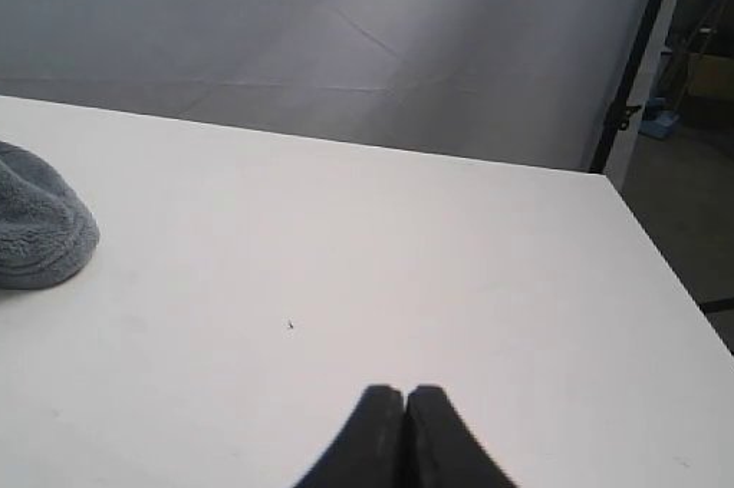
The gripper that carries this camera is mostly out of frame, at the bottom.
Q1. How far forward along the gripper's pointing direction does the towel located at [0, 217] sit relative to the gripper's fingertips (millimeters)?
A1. 292 mm.

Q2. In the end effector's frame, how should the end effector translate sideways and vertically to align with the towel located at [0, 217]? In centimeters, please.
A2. Left 22.1 cm / down 3.6 cm.

